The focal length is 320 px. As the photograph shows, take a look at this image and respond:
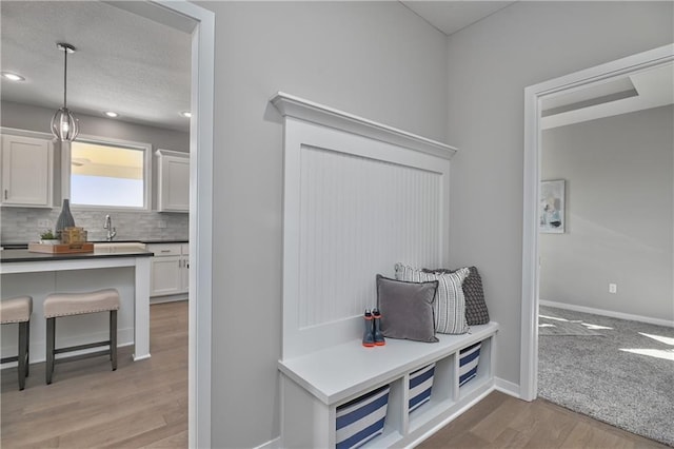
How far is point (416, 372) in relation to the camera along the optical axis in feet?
6.11

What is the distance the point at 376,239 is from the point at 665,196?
4107mm

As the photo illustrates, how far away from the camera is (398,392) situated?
1.74 m

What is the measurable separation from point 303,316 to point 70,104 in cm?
466

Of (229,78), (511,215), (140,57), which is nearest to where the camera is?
(229,78)

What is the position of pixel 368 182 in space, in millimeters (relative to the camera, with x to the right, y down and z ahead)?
(205, -274, 2131)

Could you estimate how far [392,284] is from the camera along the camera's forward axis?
2.07 m

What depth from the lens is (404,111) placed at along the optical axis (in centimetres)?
242

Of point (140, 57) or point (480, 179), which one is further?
point (140, 57)

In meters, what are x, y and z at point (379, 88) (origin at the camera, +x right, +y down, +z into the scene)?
(0.30, -0.94, 2.24)

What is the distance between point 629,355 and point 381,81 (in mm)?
3288

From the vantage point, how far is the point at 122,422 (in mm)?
1945

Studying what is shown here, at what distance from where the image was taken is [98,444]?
1744mm

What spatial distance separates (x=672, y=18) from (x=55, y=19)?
4051 millimetres

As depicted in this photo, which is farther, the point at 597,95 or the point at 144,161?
the point at 144,161

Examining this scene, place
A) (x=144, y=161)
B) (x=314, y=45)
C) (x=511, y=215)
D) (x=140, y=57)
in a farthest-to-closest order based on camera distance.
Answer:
(x=144, y=161) → (x=140, y=57) → (x=511, y=215) → (x=314, y=45)

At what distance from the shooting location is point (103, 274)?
2.99 m

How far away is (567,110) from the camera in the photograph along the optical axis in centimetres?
429

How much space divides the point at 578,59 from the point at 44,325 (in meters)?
4.56

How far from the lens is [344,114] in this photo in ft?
6.08

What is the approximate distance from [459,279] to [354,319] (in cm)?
78

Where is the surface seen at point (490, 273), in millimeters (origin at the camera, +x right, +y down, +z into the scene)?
(1166, 372, 2459)

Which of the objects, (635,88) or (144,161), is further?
(144,161)
